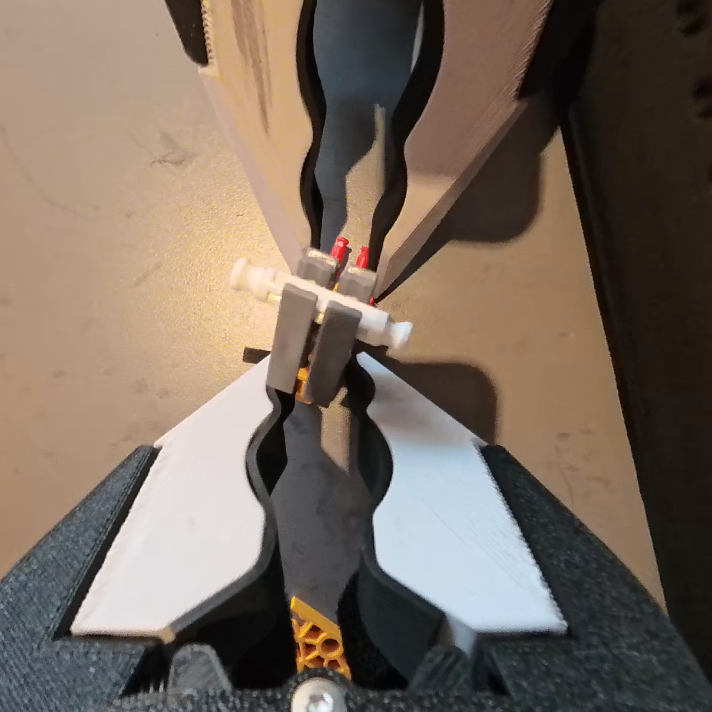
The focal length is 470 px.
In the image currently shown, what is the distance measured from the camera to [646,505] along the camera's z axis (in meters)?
0.16

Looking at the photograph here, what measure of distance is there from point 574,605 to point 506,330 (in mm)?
104

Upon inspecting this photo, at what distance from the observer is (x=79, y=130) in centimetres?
15.3

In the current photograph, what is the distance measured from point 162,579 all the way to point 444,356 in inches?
4.46

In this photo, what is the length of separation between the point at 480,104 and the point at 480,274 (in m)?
0.06

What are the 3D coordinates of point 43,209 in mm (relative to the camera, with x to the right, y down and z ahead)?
(-101, -46, 153)

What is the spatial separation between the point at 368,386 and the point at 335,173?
7.6 cm

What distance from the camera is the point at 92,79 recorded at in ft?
0.50

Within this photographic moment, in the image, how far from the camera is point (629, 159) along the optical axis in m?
0.14

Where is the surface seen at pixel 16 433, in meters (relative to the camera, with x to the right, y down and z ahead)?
(-0.115, 0.027, 0.152)

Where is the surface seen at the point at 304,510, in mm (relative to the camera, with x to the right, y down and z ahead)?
(-18, 53, 156)

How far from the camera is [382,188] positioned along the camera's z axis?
0.514 feet

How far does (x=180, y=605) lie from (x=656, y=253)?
0.15m

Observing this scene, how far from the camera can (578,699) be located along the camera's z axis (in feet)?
0.17

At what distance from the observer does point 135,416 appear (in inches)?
6.06

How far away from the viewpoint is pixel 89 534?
0.07 metres

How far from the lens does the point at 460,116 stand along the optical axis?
0.351 ft
